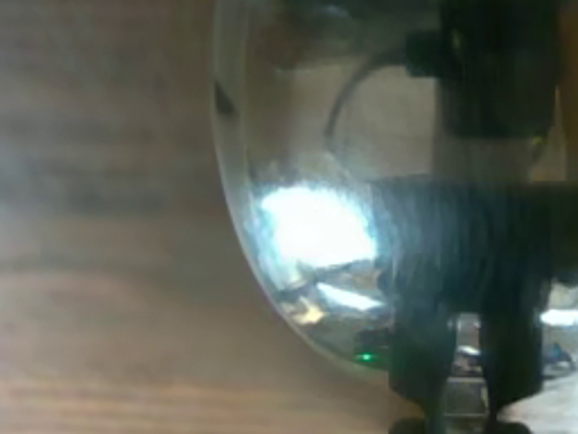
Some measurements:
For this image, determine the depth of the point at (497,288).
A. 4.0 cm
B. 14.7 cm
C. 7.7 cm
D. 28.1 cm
C. 7.7 cm
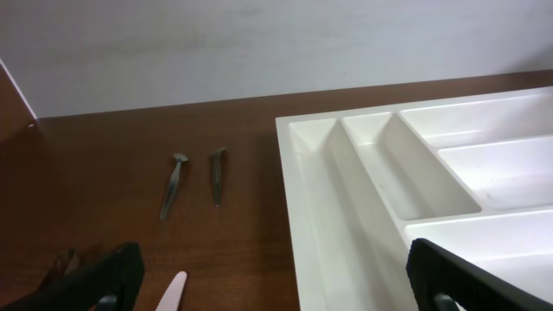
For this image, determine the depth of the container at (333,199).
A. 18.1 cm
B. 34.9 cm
B. 34.9 cm
